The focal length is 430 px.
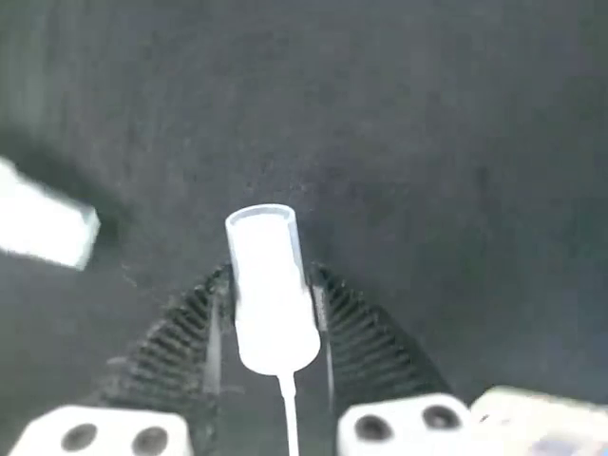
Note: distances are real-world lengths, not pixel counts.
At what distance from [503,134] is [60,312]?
16.1cm

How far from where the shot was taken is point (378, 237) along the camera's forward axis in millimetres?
148

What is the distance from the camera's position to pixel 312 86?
0.13 meters

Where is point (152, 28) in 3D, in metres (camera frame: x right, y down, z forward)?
(-0.040, -0.053, 0.118)

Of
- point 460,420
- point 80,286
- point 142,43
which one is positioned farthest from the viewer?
point 80,286

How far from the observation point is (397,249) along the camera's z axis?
15.0 centimetres

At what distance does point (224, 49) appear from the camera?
12.1 cm

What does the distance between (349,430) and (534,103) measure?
0.366 ft

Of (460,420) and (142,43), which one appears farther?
(142,43)

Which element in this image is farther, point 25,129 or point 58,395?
point 58,395

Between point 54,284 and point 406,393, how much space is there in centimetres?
12.3

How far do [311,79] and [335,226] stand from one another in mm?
48

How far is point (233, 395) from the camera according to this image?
172 millimetres

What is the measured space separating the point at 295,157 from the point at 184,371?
2.83 inches

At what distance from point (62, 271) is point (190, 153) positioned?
0.203 feet

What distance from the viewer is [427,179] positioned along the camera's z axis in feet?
0.46

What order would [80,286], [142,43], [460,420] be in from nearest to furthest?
[460,420] → [142,43] → [80,286]

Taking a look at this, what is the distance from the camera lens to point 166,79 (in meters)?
0.12

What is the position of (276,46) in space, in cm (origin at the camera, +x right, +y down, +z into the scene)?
(-0.6, -5.0, 12.1)

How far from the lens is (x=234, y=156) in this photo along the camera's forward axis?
0.439 feet

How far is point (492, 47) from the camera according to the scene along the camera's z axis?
4.91 inches

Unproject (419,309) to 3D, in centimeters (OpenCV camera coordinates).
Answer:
(4.5, 3.2, 16.1)

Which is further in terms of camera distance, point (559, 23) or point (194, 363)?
point (559, 23)
